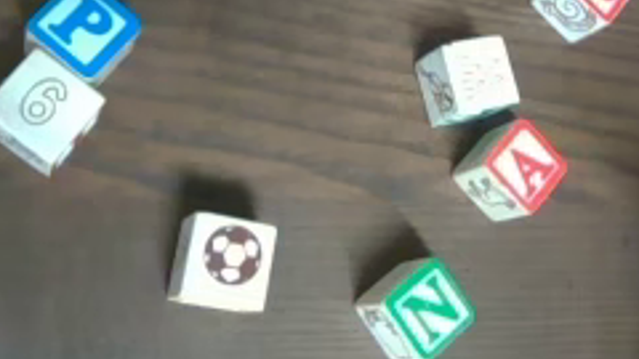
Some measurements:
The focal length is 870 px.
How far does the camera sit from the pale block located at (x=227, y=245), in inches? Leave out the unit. 12.0
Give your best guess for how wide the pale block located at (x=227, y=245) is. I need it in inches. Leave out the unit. 1.3
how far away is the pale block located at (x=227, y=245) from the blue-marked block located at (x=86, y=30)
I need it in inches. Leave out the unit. 3.6
